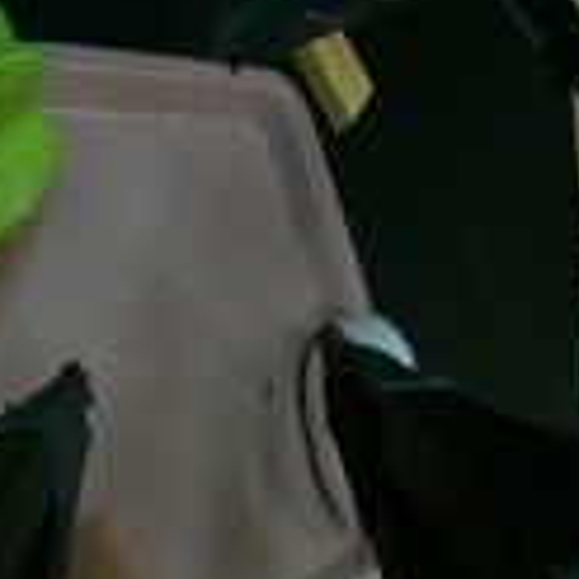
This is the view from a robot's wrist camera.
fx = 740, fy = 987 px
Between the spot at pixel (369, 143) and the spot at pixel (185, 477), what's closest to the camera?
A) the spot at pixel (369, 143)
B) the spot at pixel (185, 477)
B) the spot at pixel (185, 477)
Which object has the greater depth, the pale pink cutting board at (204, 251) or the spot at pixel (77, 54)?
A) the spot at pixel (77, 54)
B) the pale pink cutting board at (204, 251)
B) the pale pink cutting board at (204, 251)
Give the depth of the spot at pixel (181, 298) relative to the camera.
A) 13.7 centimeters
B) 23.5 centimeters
B) 23.5 centimeters
